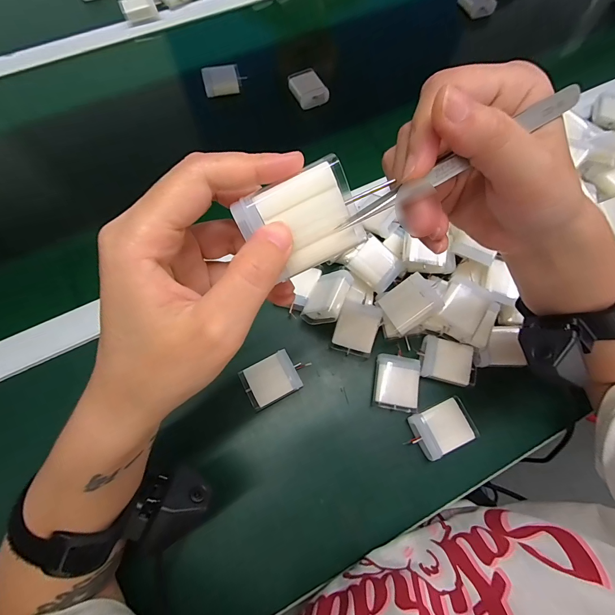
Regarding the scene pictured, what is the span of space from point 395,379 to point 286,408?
110 millimetres

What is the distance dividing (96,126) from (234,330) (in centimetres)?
143.1

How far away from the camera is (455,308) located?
0.30m

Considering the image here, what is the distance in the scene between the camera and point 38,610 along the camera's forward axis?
0.648ft

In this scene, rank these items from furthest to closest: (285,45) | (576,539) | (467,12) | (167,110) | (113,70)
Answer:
1. (167,110)
2. (113,70)
3. (285,45)
4. (467,12)
5. (576,539)

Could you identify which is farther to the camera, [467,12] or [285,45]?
[285,45]

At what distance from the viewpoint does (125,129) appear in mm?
1201

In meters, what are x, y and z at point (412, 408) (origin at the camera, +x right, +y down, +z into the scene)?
(0.100, 0.096, 0.317)

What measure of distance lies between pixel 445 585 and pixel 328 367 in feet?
0.62

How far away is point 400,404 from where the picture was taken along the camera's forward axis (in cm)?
31.8

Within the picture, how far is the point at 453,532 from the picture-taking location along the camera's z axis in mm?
269

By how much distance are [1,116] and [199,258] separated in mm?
1479

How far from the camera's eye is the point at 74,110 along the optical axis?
1.13 meters

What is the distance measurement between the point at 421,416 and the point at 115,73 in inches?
54.08

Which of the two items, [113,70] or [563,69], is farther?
[563,69]

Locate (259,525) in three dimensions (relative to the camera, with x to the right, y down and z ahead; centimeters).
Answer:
(-4.3, 19.7, 30.1)

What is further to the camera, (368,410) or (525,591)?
(368,410)

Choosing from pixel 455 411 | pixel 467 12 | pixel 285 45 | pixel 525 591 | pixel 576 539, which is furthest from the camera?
pixel 285 45

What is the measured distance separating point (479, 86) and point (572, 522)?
0.33m

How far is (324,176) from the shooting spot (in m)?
0.14

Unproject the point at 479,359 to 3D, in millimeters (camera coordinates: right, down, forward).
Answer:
(172, 52, 334)

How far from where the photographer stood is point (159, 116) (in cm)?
120.5

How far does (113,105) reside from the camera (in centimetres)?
114.9
